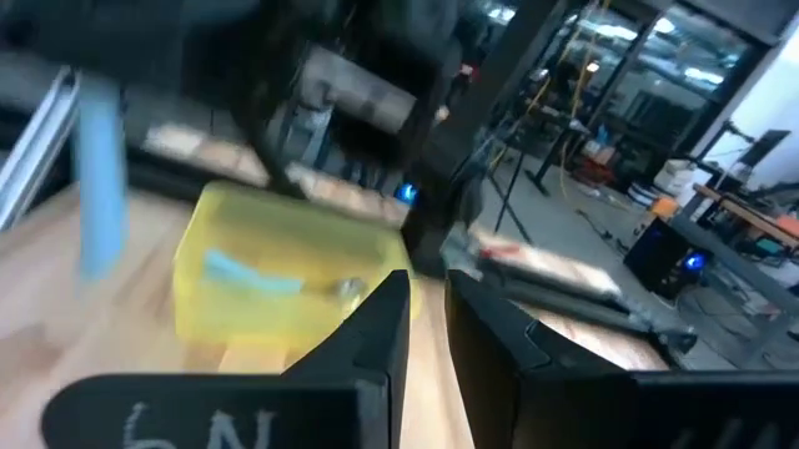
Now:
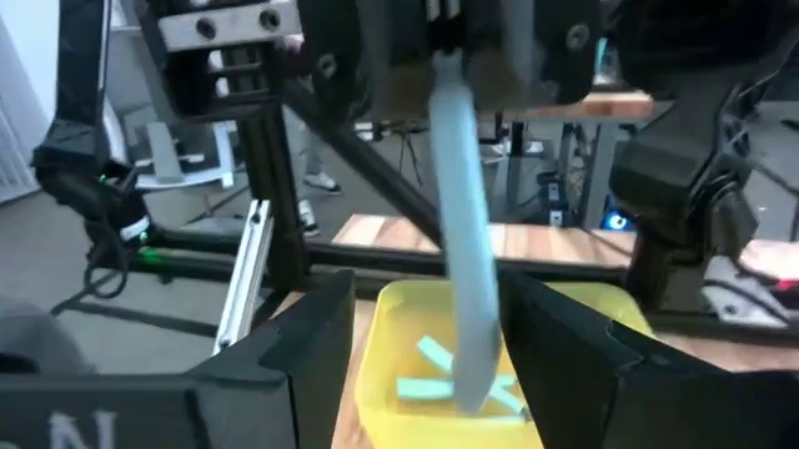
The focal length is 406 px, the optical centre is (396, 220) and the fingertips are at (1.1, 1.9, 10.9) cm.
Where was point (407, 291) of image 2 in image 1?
[227, 198]
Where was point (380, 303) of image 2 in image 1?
[201, 202]
